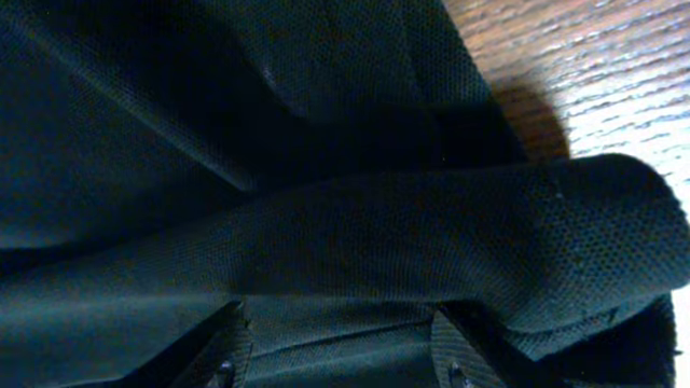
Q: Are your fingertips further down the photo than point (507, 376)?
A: No.
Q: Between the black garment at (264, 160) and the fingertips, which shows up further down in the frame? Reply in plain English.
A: In the frame, the fingertips appear further down.
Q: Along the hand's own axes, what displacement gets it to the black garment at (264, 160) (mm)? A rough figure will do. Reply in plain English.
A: 19 millimetres to the left, 42 millimetres up and 12 millimetres forward in the hand's frame.
